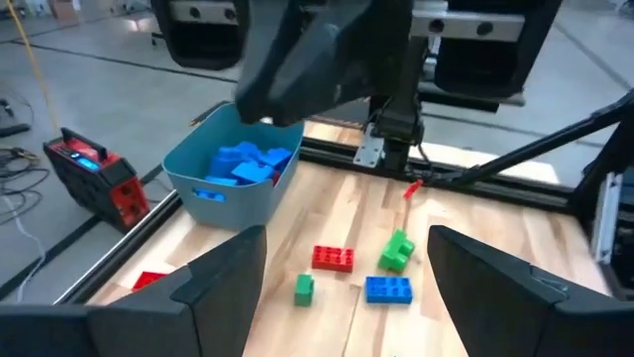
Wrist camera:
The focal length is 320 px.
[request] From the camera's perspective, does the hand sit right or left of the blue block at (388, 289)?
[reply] left
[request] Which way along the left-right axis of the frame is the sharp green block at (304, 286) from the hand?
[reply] left
